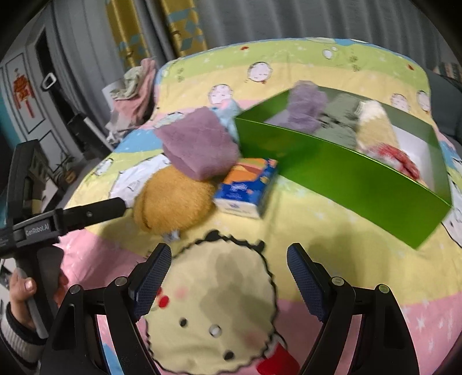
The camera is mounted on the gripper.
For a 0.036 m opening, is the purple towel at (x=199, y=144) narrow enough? no
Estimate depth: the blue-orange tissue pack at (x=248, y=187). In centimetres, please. approximately 17.8 cm
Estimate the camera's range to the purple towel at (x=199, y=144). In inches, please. approximately 8.7 in
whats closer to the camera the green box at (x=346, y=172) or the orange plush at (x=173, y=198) the green box
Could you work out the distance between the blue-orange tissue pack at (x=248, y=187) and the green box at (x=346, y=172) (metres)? approximately 0.098 m
